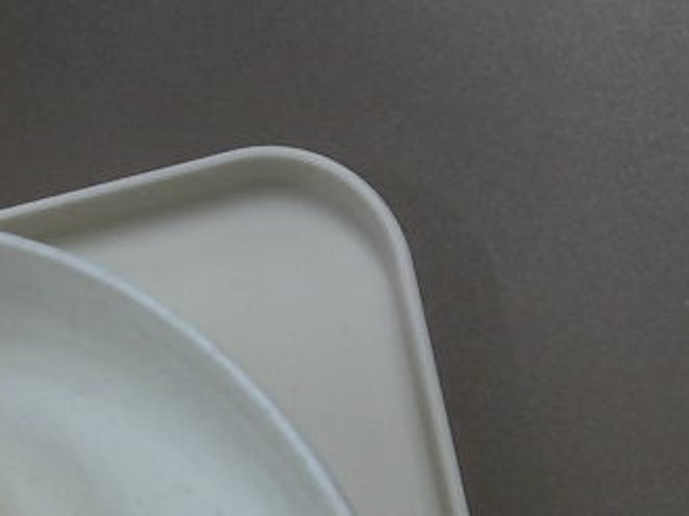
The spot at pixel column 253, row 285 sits 23.6 centimeters from the camera.
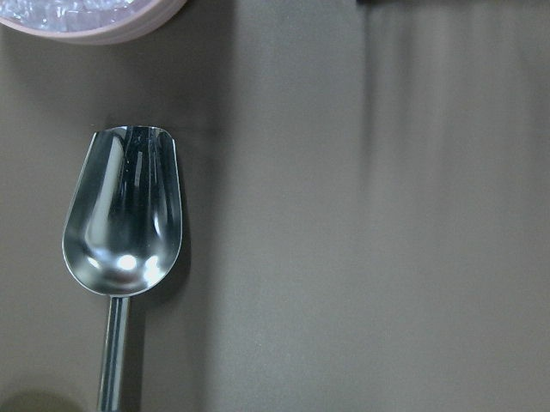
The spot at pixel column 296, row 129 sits 35.5 centimeters from the camera.
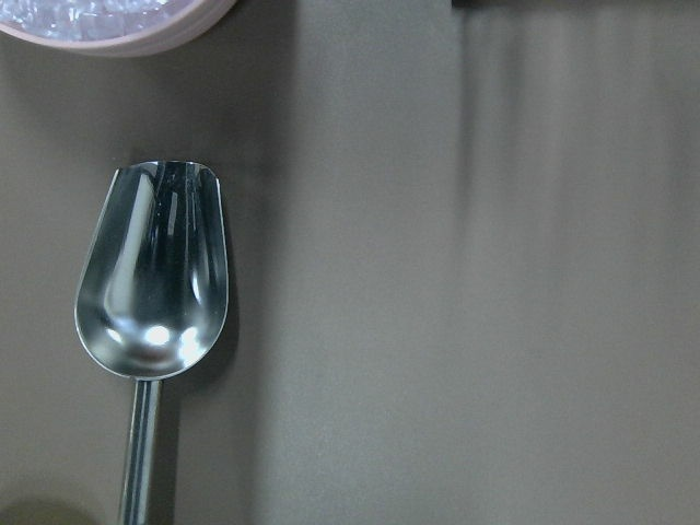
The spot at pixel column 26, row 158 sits 35.7 centimeters from the camera.
